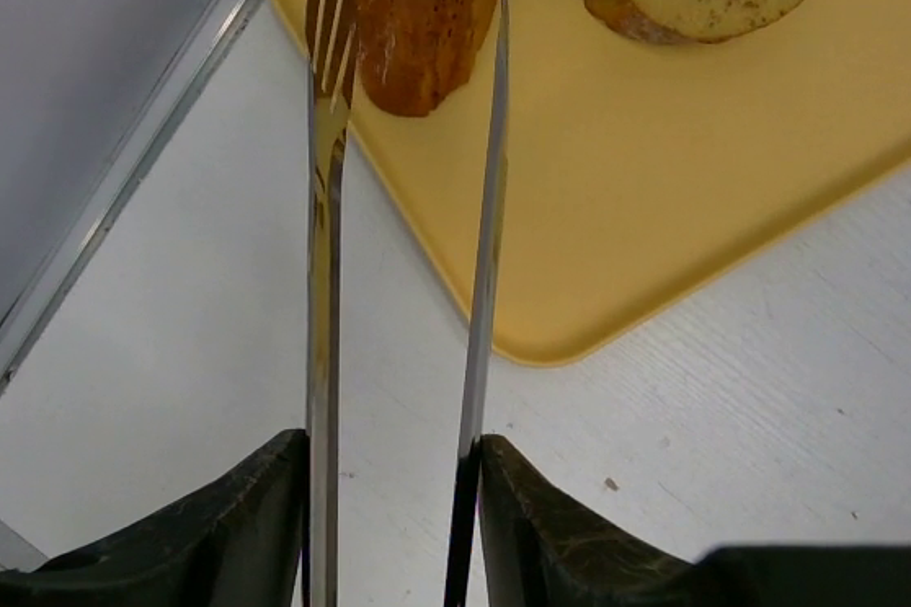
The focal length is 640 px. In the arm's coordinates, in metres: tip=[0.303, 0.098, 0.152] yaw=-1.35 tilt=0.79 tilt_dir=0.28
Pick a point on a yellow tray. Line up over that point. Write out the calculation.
Yellow tray: at (662, 162)
Going straight down, the gripper lands at: (425, 382)
Gap right in the picture ≈ 0.098 m
Gap up in the picture ≈ 0.094 m
Picture right, in the arm's axes = (cos(yaw), sin(yaw)) = (cos(-1.35), sin(-1.35)) = (0.219, -0.976)
Picture up, in the arm's axes = (-sin(yaw), cos(yaw)) = (0.976, 0.219)
Move = gap right * picture right + gap up * picture up = 0.098 * (0.219, -0.976) + 0.094 * (0.976, 0.219) = (0.113, -0.075) m
Goal = tip + move = (0.303, 0.098) + (0.113, -0.075) = (0.416, 0.023) m
Distance to move = sqrt(0.113^2 + (-0.075)^2) = 0.136 m
Lined up before the move (within 0.02 m)? 0.136 >= 0.02, so no
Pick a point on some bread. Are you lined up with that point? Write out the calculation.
Bread: at (647, 10)
Going straight down, the gripper lands at: (425, 382)
Gap right in the picture ≈ 0.083 m
Gap up in the picture ≈ 0.143 m
Picture right, in the arm's axes = (cos(yaw), sin(yaw)) = (cos(-1.35), sin(-1.35)) = (0.219, -0.976)
Picture up, in the arm's axes = (-sin(yaw), cos(yaw)) = (0.976, 0.219)
Move = gap right * picture right + gap up * picture up = 0.083 * (0.219, -0.976) + 0.143 * (0.976, 0.219) = (0.158, -0.050) m
Goal = tip + move = (0.303, 0.098) + (0.158, -0.050) = (0.461, 0.048) m
Distance to move = sqrt(0.158^2 + (-0.050)^2) = 0.166 m
Lined up (within 0.02 m)? 0.166 >= 0.02, so no
